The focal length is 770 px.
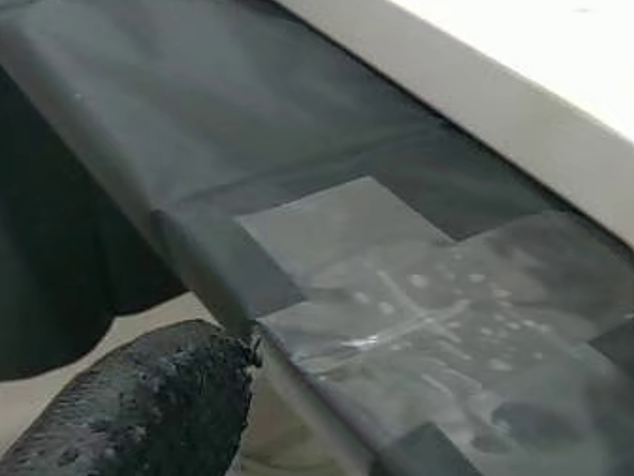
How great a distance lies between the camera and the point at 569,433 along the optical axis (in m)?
0.174

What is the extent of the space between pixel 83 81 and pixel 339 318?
0.574ft

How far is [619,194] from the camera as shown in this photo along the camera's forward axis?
9.17 inches

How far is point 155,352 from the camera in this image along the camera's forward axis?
0.089m

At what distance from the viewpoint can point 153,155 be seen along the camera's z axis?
0.282 meters

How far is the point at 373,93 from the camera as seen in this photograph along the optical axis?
33.4 centimetres

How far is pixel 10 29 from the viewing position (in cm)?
36.2

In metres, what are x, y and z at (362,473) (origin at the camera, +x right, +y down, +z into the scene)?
(0.011, 0.056, 0.181)

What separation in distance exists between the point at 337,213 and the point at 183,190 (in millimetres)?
52

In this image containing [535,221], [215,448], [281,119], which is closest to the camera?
[215,448]

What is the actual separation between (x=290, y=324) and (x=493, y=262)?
0.222ft

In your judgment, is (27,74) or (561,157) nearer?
(561,157)

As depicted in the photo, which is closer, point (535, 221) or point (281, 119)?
point (535, 221)

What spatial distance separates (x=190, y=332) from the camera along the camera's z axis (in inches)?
3.87

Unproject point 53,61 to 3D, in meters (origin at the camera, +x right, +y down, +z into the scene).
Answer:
(-0.108, -0.074, 0.339)

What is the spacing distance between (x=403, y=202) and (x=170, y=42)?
6.52 inches

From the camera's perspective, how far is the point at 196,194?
26.2 centimetres

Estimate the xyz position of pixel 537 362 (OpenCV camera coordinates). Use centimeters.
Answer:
(5.8, 3.3, 19.5)

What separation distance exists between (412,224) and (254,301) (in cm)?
6.2

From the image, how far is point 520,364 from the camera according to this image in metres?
0.194

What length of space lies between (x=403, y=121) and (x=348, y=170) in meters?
0.048

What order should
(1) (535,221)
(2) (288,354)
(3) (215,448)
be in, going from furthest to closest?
(1) (535,221) > (2) (288,354) > (3) (215,448)

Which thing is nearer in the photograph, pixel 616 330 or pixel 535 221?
pixel 616 330
